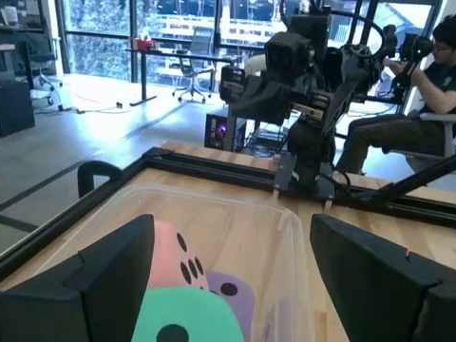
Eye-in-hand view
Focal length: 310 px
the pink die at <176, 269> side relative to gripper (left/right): left
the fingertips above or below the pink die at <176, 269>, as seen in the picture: above
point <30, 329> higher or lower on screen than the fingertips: lower
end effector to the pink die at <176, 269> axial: 7.9 cm
